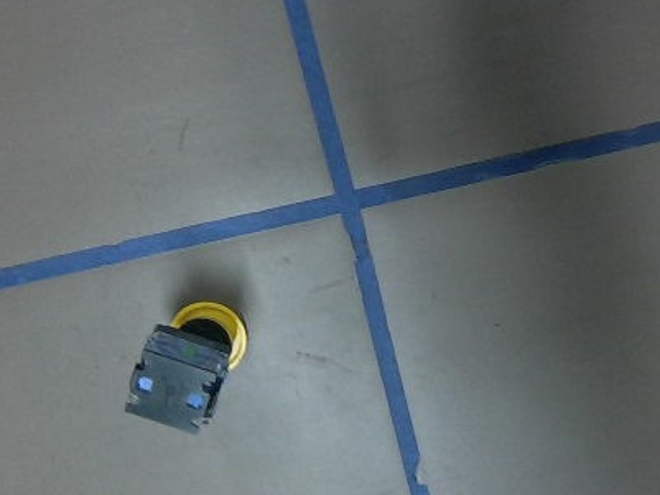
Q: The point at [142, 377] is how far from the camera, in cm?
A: 33.2cm
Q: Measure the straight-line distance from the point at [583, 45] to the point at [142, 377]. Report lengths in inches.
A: 10.2in
